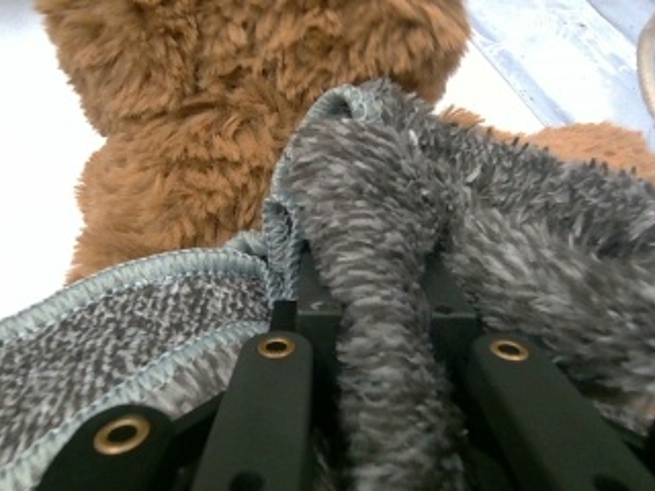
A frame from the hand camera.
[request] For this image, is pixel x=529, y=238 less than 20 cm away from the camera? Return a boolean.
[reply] True
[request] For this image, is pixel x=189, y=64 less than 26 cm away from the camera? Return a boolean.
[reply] True
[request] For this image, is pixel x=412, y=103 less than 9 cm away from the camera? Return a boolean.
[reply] False
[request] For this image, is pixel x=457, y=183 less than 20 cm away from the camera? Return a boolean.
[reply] True
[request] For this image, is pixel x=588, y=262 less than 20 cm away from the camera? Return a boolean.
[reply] True
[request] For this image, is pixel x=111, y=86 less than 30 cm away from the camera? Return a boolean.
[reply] True
